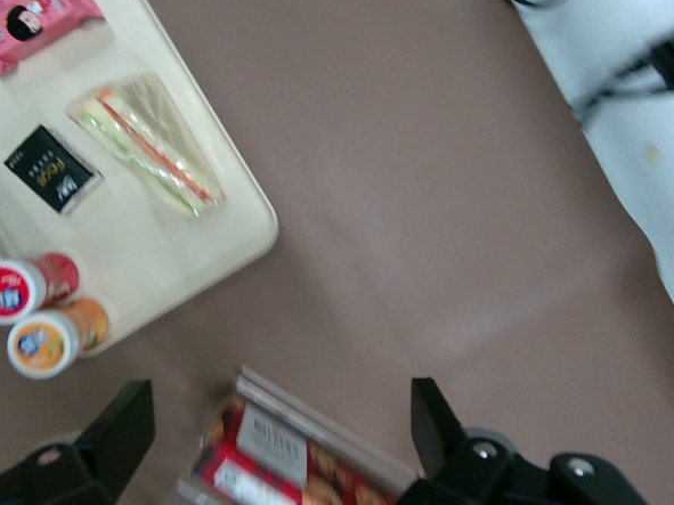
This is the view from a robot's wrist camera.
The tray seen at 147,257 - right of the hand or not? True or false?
False
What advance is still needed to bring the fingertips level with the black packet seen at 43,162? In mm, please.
277 millimetres
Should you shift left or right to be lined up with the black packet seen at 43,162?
Left
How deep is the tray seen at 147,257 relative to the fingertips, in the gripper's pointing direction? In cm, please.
30.3 centimetres
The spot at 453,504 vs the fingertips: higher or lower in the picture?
Lower
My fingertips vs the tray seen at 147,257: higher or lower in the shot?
Lower
